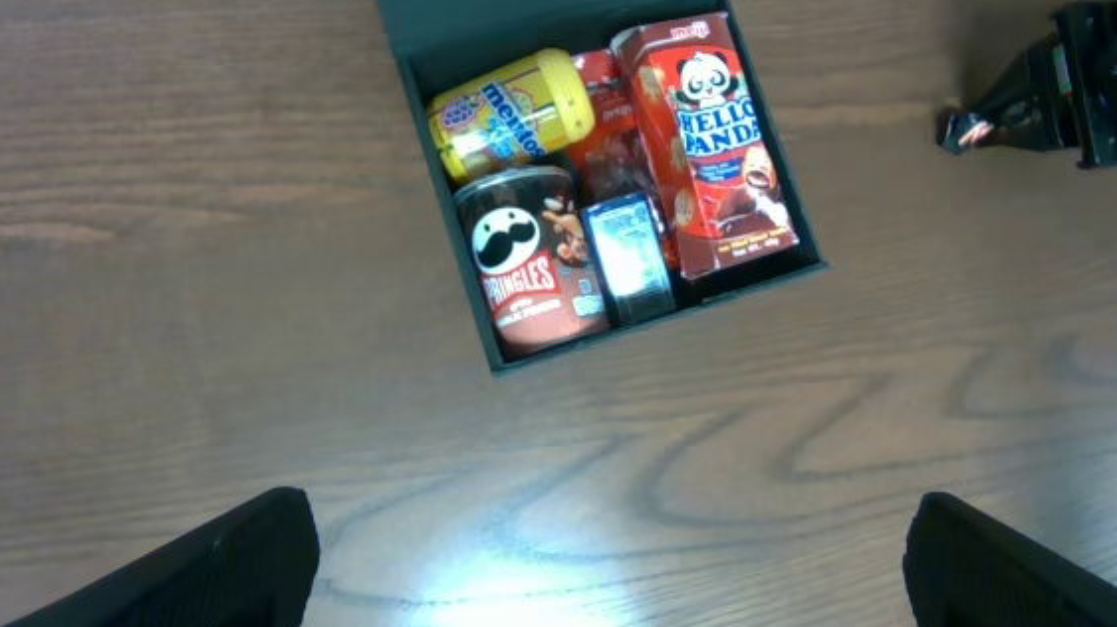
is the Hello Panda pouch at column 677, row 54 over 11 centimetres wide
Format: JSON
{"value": false}

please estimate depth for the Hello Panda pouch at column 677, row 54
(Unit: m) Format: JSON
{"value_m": 0.356}

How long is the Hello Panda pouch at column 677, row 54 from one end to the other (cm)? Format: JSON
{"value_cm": 13.9}

